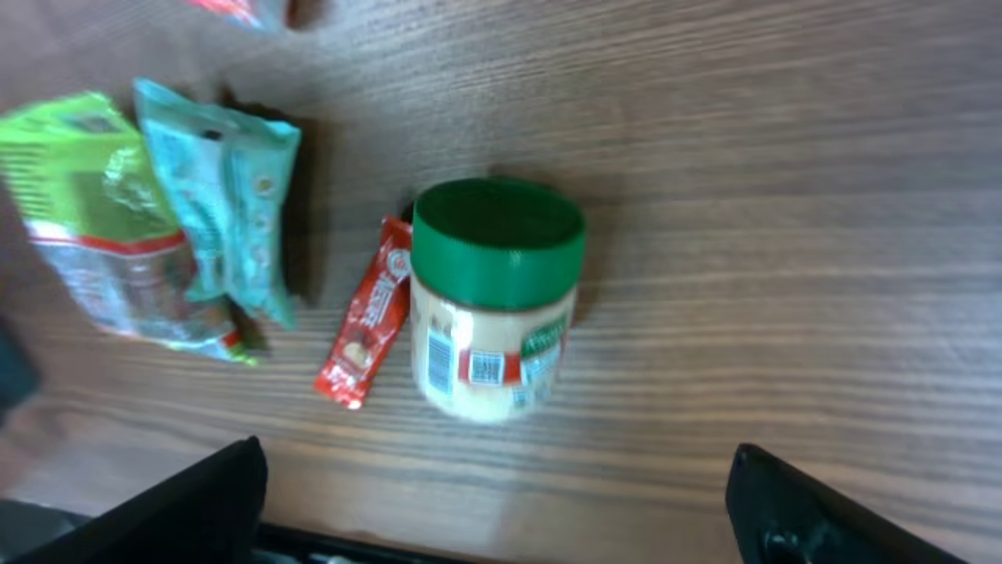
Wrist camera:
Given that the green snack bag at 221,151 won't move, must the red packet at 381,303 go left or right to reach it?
Left
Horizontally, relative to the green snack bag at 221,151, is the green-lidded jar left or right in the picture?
Right
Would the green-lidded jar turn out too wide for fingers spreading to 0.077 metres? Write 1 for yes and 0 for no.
0
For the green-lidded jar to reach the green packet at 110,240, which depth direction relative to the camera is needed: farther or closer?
Farther
